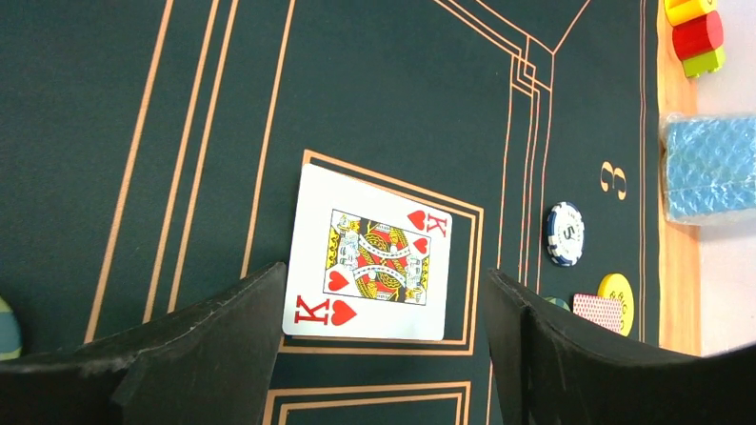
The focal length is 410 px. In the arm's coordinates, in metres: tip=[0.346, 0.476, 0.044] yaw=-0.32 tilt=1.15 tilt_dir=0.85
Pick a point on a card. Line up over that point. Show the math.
Card: pixel (371, 238)
Going straight down, the gripper lands at: (344, 276)
Offset right in the image ~ 0.013 m
Offset up in the image ~ 0.017 m
Image right, in the arm's axes = (cos(yaw), sin(yaw)) = (cos(-0.32), sin(-0.32)) = (0.949, -0.315)
Image up, in the arm's axes = (-sin(yaw), cos(yaw)) = (0.315, 0.949)
Move = offset right * image right + offset up * image up = 0.013 * (0.949, -0.315) + 0.017 * (0.315, 0.949) = (0.018, 0.012) m
Target = tip + move = (0.346, 0.476) + (0.018, 0.012) = (0.364, 0.488) m
Length of the move = sqrt(0.018**2 + 0.012**2) = 0.022 m
Lined up before the move (within 0.02 m)? 0.022 >= 0.02, so no
